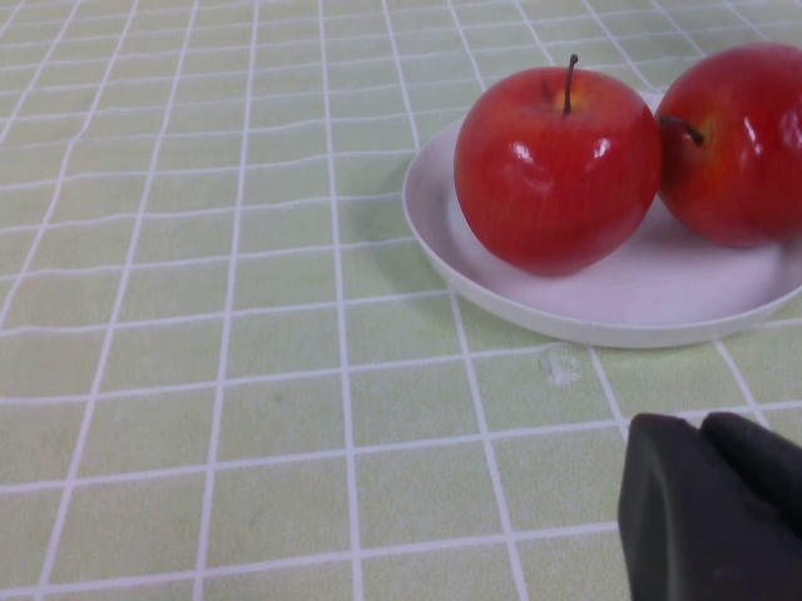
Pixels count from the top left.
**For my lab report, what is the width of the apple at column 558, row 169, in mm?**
Roughly 79 mm.

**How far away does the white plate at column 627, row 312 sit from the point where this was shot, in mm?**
303 mm, roughly.

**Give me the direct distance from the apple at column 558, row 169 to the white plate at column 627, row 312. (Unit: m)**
0.067 m

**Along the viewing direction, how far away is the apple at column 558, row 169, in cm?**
It's about 27.6 cm away.

